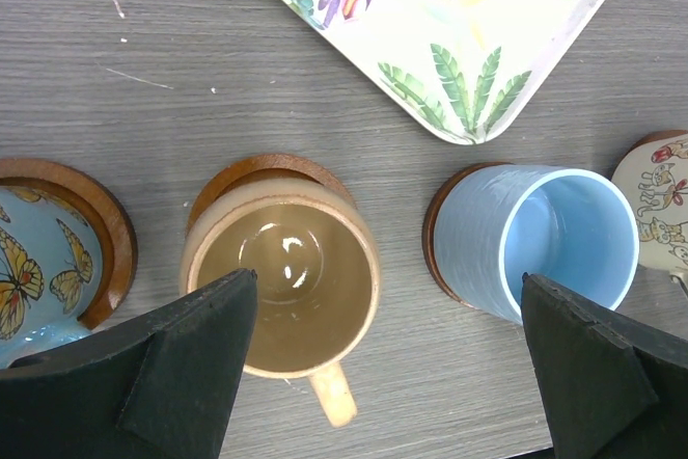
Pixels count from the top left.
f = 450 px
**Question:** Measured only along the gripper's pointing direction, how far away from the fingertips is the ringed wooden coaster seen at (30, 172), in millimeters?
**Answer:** 99 mm.

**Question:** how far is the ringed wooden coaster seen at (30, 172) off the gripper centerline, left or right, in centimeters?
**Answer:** 20.0 cm to the left.

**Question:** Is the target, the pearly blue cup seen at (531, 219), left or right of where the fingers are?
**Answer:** Right.

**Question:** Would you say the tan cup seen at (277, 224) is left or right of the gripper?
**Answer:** Left.

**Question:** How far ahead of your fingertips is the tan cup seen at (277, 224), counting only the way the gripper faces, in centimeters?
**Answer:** 10.0 cm.

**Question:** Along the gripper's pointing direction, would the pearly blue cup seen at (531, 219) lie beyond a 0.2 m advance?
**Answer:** No.

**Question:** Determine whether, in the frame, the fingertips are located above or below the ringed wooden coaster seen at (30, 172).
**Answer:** Below.

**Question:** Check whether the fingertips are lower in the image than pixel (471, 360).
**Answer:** No.

